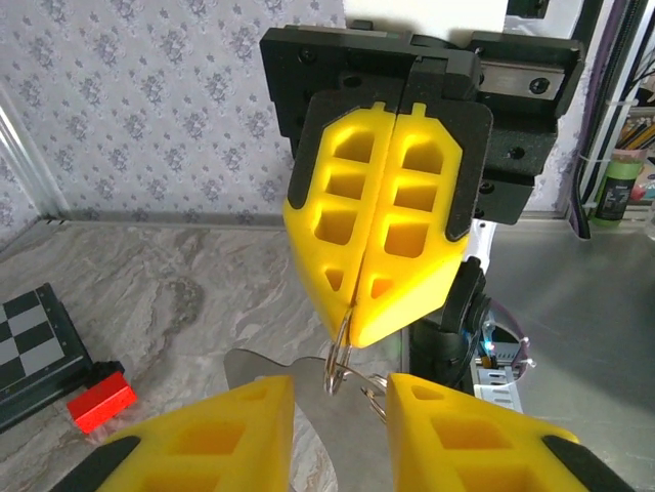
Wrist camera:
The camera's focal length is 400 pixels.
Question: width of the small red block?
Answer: 3.9 cm

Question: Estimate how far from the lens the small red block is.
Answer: 44.2 cm

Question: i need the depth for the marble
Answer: 59.7 cm

